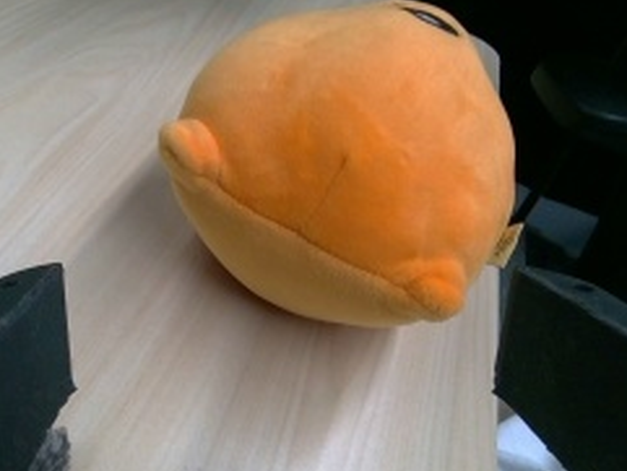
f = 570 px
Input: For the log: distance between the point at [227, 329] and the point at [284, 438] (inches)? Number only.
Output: 1.9
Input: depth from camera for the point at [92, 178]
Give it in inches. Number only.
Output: 9.6
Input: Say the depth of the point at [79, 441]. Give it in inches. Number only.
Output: 6.5
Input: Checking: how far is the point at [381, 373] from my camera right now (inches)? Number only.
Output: 9.2
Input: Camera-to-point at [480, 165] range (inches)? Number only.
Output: 7.6
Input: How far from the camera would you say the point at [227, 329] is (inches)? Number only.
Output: 8.6
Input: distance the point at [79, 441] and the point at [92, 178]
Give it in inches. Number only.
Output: 4.8
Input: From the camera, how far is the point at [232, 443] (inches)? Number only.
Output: 7.3
